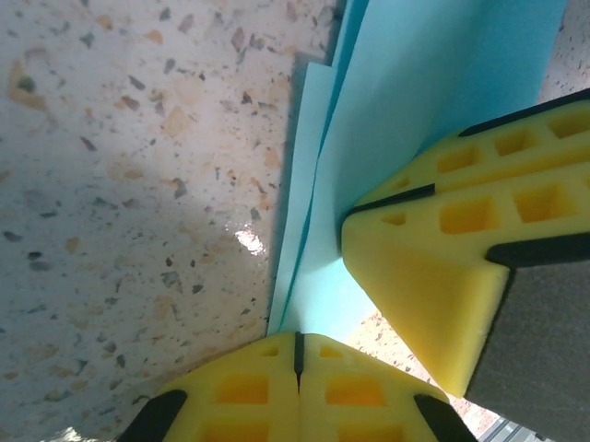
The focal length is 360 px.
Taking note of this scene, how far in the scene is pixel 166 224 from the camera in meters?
0.065

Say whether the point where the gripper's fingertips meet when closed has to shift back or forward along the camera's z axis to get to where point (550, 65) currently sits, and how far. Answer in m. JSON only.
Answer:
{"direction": "forward", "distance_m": 0.034}

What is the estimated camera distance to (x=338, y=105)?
0.252 feet

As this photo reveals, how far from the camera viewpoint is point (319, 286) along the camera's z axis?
0.300 feet

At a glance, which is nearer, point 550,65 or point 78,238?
point 78,238

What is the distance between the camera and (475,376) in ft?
0.219

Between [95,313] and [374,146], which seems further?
[374,146]

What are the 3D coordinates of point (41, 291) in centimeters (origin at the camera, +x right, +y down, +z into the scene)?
(-4.0, 1.1, 5.7)

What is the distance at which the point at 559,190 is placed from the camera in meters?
0.061

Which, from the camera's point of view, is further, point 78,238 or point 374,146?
point 374,146

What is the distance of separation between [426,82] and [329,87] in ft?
0.100

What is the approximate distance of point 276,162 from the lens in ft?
0.243

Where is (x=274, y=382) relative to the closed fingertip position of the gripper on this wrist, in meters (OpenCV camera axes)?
(-0.005, -0.004, -0.026)

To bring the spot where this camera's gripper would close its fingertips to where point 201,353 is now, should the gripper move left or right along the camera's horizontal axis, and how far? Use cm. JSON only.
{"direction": "left", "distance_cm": 2.2}

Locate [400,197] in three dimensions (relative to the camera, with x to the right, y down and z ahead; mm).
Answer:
(24, -5, 80)

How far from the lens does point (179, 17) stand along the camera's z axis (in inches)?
2.18

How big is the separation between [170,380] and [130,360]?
0.011 meters

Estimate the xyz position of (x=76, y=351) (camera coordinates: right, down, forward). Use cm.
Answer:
(-3.8, 2.3, 6.3)

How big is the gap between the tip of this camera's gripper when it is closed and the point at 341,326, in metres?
0.016

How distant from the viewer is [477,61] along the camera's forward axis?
9.9 centimetres

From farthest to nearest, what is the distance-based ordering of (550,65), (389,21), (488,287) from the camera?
(550,65) → (389,21) → (488,287)

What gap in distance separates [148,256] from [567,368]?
73mm

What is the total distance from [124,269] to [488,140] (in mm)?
83

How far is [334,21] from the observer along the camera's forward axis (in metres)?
0.071

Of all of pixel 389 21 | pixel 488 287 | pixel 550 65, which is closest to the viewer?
pixel 488 287

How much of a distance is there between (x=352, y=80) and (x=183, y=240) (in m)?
0.048

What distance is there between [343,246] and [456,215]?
2.7 centimetres
